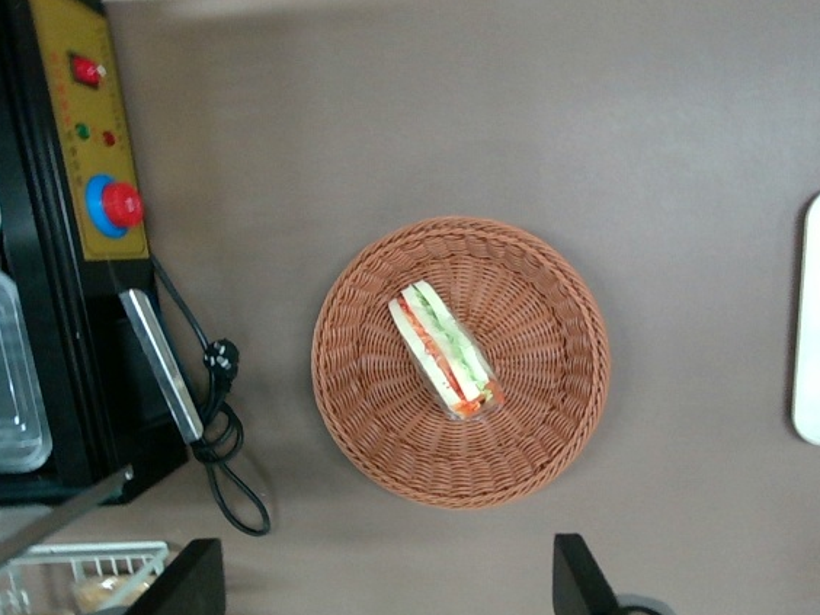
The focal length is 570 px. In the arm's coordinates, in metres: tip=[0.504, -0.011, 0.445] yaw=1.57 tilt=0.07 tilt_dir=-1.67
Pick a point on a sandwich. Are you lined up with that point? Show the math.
Sandwich: pixel (447, 351)
Where the gripper would land: (473, 349)
Offset right in the image ≈ -0.024 m
Offset up in the image ≈ -0.001 m
Image right, in the arm's axes = (cos(yaw), sin(yaw)) = (cos(1.57), sin(1.57)) = (0.001, 1.000)
Image up, in the arm's axes = (-sin(yaw), cos(yaw)) = (-1.000, 0.001)
Move = offset right × image right + offset up × image up = -0.024 × (0.001, 1.000) + (-0.001) × (-1.000, 0.001) = (0.001, -0.024) m
Target = tip + move = (0.504, -0.011) + (0.001, -0.024) = (0.505, -0.035) m
Distance to move = √(0.001² + (-0.024)²) = 0.024 m
Lined up (within 0.02 m)? 0.024 ≥ 0.02, so no
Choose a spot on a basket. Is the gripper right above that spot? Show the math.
Basket: pixel (553, 419)
Where the gripper would land: (473, 349)
Offset right in the image ≈ 0.079 m
Offset up in the image ≈ -0.085 m
Image right, in the arm's axes = (cos(yaw), sin(yaw)) = (cos(1.57), sin(1.57)) = (0.001, 1.000)
Image up, in the arm's axes = (-sin(yaw), cos(yaw)) = (-1.000, 0.001)
Move = offset right × image right + offset up × image up = 0.079 × (0.001, 1.000) + (-0.085) × (-1.000, 0.001) = (0.085, 0.079) m
Target = tip + move = (0.504, -0.011) + (0.085, 0.079) = (0.589, 0.068) m
Distance to move = √(0.085² + 0.079²) = 0.116 m
Lined up (within 0.02 m)? 0.116 ≥ 0.02, so no
